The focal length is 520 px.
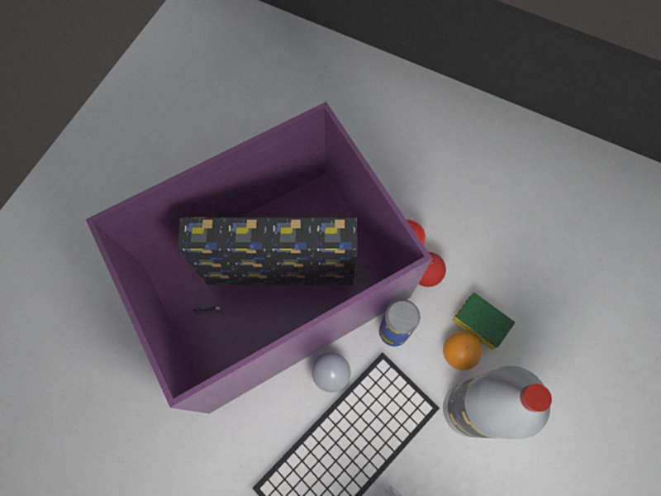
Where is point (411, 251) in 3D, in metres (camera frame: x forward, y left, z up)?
(0.764, -0.121, -0.006)

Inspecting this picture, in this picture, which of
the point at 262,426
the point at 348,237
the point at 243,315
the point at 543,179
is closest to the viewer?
the point at 348,237

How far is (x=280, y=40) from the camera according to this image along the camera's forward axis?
1123 mm

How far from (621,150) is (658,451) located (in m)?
0.560

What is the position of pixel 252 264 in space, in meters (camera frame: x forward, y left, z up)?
(0.820, 0.124, -0.026)

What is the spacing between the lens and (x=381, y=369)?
87.0cm

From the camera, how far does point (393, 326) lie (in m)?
0.776

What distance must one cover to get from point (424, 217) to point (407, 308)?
0.832ft

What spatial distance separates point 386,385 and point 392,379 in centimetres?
1.6

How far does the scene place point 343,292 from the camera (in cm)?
92.9

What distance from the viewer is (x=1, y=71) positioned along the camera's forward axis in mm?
2017

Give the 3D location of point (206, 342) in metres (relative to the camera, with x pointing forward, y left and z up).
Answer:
(0.900, 0.217, -0.165)

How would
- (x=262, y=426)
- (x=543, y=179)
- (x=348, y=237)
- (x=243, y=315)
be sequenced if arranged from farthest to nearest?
(x=543, y=179)
(x=243, y=315)
(x=262, y=426)
(x=348, y=237)

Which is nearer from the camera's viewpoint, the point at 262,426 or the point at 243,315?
the point at 262,426

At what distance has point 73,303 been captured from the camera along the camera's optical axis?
928 millimetres

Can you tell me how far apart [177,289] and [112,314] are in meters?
0.120

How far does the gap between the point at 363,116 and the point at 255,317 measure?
46.2 cm

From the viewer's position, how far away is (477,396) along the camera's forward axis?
654 millimetres

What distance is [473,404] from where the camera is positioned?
675 millimetres

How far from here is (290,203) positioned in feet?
3.244

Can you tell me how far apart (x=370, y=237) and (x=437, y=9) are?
1.432ft

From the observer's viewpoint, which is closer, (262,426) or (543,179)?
(262,426)

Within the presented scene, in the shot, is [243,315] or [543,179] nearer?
[243,315]
